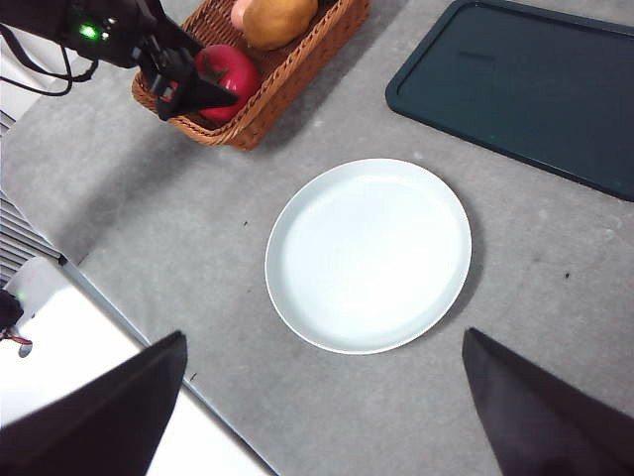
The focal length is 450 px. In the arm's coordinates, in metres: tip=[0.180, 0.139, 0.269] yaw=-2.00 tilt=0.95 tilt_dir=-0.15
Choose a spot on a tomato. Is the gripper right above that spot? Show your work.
Tomato: pixel (223, 63)
Going straight down, the gripper lands at: (447, 441)
Error right in the picture ≈ -0.176 m
Error up in the picture ≈ 0.365 m
Picture right, in the arm's axes = (cos(yaw), sin(yaw)) = (cos(-2.00), sin(-2.00)) = (-0.416, -0.909)
Picture up, in the arm's axes = (-sin(yaw), cos(yaw)) = (0.909, -0.416)
Move = error right * picture right + error up * picture up = -0.176 * (-0.416, -0.909) + 0.365 * (0.909, -0.416) = (0.405, 0.008) m
Target = tip + move = (0.180, 0.139) + (0.405, 0.008) = (0.585, 0.147) m
Distance to move = sqrt(0.405^2 + 0.008^2) = 0.405 m
Lined up (within 0.02 m)? 0.405 >= 0.02, so no
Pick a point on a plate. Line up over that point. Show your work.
Plate: pixel (369, 250)
Going straight down, the gripper lands at: (447, 441)
Error right in the picture ≈ -0.048 m
Error up in the picture ≈ 0.157 m
Picture right, in the arm's axes = (cos(yaw), sin(yaw)) = (cos(-2.00), sin(-2.00)) = (-0.416, -0.909)
Picture up, in the arm's axes = (-sin(yaw), cos(yaw)) = (0.909, -0.416)
Move = error right * picture right + error up * picture up = -0.048 * (-0.416, -0.909) + 0.157 * (0.909, -0.416) = (0.163, -0.022) m
Target = tip + move = (0.180, 0.139) + (0.163, -0.022) = (0.343, 0.117) m
Distance to move = sqrt(0.163^2 + (-0.022)^2) = 0.164 m
Lined up to begin with (within 0.02 m)? 0.164 >= 0.02, so no
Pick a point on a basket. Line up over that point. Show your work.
Basket: pixel (287, 68)
Going straight down, the gripper lands at: (447, 441)
Error right in the picture ≈ -0.104 m
Error up in the picture ≈ 0.341 m
Picture right, in the arm's axes = (cos(yaw), sin(yaw)) = (cos(-2.00), sin(-2.00)) = (-0.416, -0.909)
Picture up, in the arm's axes = (-sin(yaw), cos(yaw)) = (0.909, -0.416)
Move = error right * picture right + error up * picture up = -0.104 * (-0.416, -0.909) + 0.341 * (0.909, -0.416) = (0.353, -0.047) m
Target = tip + move = (0.180, 0.139) + (0.353, -0.047) = (0.533, 0.092) m
Distance to move = sqrt(0.353^2 + (-0.047)^2) = 0.356 m
Lined up to begin with (within 0.02 m)? 0.356 >= 0.02, so no
